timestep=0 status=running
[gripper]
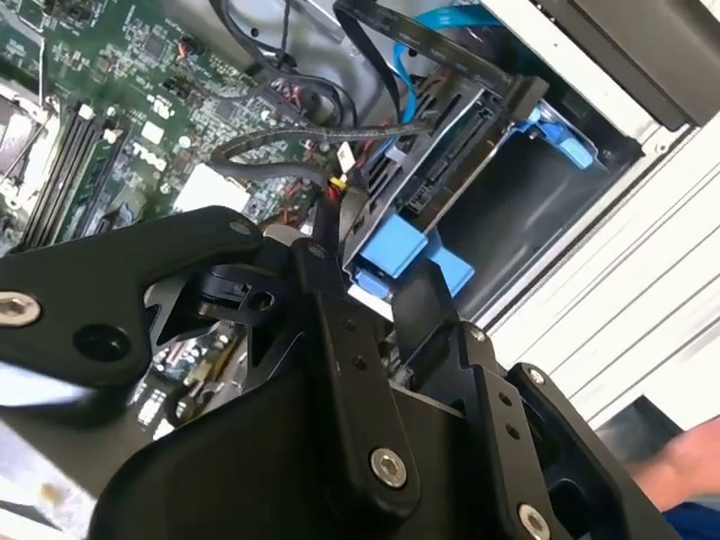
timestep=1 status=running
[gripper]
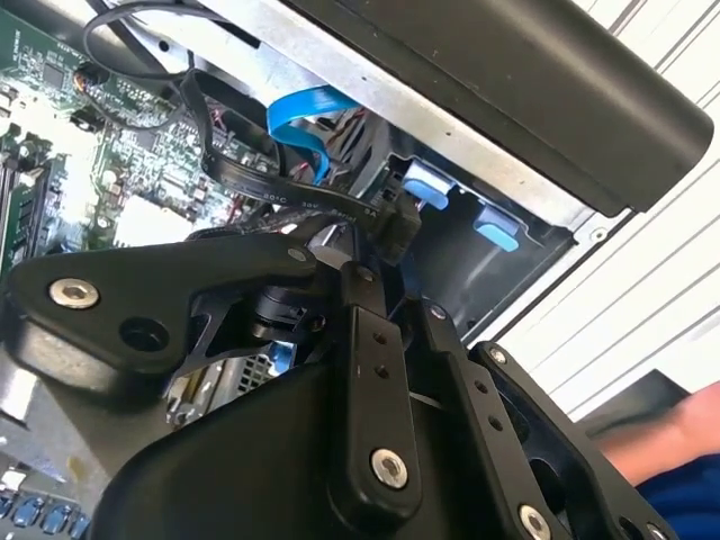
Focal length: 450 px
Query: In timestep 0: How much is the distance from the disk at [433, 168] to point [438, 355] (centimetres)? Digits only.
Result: 11.0
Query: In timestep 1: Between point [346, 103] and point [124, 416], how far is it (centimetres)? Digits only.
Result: 9.9
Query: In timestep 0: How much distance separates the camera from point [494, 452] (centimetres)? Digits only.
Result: 7.9
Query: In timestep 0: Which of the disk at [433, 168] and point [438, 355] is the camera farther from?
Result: disk at [433, 168]
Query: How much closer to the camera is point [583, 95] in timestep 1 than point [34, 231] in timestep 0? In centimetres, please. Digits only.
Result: 23.6
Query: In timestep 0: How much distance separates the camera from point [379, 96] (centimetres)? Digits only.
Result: 32.0
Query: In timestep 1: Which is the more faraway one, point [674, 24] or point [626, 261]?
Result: point [626, 261]
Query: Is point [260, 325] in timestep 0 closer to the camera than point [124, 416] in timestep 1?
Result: nope
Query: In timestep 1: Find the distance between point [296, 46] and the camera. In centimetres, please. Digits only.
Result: 11.5
